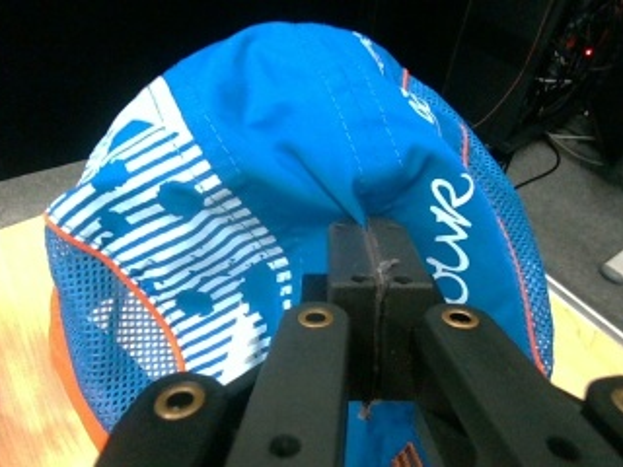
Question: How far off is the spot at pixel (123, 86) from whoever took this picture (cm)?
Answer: The camera is 112.8 centimetres from the spot at pixel (123, 86).

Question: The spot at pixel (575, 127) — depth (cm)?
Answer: The spot at pixel (575, 127) sits about 177.7 centimetres away.

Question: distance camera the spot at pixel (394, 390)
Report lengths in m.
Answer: The spot at pixel (394, 390) sits about 0.084 metres away.

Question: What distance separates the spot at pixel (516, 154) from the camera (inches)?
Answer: 65.2 inches.

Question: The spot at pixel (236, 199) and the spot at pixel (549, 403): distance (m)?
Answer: Estimated: 0.085 metres.

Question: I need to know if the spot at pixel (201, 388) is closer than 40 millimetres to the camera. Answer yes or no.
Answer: no

